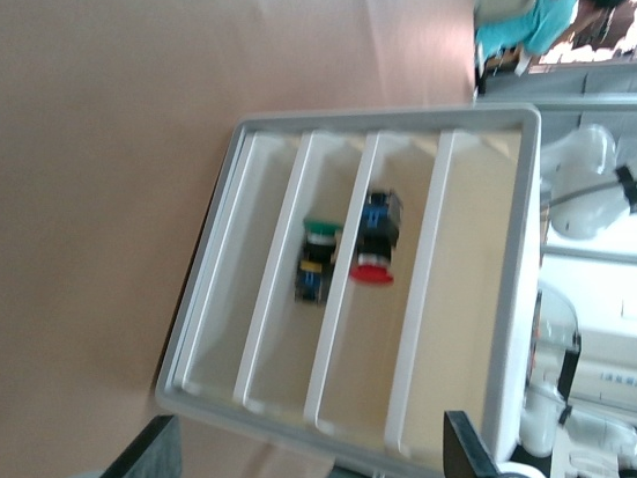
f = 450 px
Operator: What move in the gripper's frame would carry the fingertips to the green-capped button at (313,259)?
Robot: 1.7 cm left, then 3.4 cm up, then 26.3 cm forward.
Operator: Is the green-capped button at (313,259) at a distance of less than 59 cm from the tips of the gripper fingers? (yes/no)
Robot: Yes.
